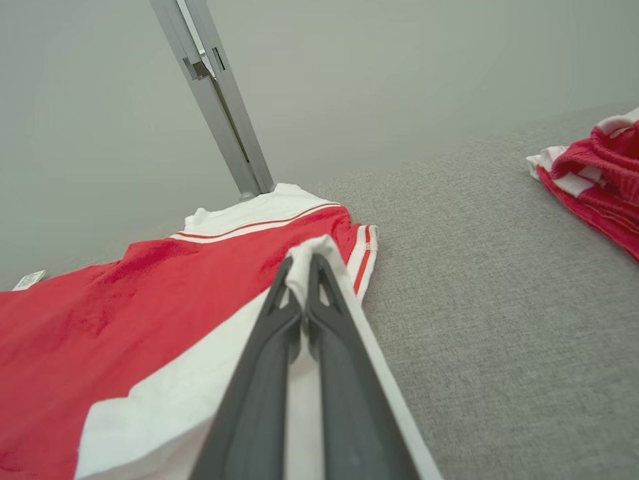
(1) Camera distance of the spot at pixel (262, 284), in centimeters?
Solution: 21.5cm from the camera.
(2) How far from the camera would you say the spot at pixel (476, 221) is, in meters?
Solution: Approximately 0.231m.
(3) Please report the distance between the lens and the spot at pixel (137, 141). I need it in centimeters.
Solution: Estimated at 59.6cm.
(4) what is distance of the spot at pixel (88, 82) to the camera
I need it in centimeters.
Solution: Around 52.7cm.
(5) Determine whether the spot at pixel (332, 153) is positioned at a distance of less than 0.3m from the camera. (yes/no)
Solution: no
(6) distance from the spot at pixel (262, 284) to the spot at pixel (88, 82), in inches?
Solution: About 22.3in.
